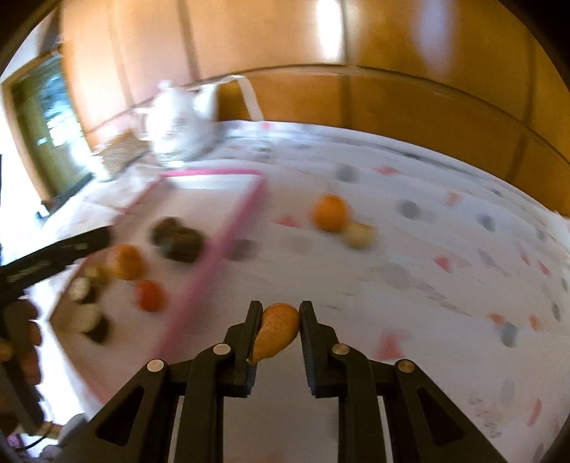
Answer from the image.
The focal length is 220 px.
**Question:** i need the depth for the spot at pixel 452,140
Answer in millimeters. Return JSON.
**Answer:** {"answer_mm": 279}

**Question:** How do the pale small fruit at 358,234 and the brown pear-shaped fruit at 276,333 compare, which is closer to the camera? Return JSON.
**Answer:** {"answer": "brown pear-shaped fruit"}

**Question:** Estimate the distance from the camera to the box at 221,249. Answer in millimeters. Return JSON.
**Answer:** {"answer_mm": 195}

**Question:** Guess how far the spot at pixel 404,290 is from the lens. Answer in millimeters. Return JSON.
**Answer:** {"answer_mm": 174}

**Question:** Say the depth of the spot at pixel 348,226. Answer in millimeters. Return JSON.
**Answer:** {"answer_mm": 208}

